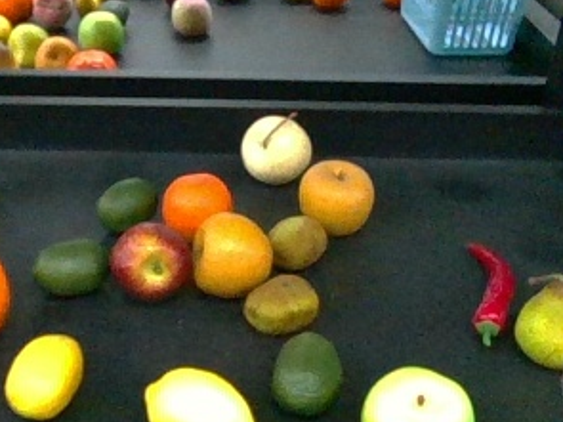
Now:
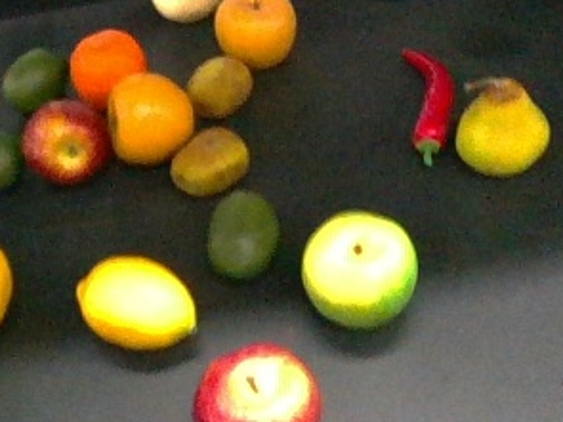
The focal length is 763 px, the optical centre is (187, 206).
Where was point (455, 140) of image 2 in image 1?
[514, 327]
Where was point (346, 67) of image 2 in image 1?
[414, 248]
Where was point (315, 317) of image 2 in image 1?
out of view
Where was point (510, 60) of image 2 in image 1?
out of view
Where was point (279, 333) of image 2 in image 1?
out of view
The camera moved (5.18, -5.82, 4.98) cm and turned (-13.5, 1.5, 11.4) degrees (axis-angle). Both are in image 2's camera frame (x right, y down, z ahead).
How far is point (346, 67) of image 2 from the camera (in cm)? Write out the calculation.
Match in image 1: (414, 248)
Lens distortion: small
Corrected for the turn = (414, 248) rotated by (13.5, -1.5, -11.4) degrees = (383, 23)
Shift in y = 23 - 67 = -44 px
Pixels from centre = 23 - 206 = -183 px
Depth = (focal length · move down - pixels from centre · move ahead) / shift = (763 · (-5.82) - (-183) · 4.98) / (-44) = (-4440.66 - (-911.34)) / (-44) = -3529.32 / (-44) = 80.2 cm
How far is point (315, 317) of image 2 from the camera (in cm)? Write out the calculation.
Match in image 1: out of view, so can't triangulate
Depth by eye ≈ 58.1 cm
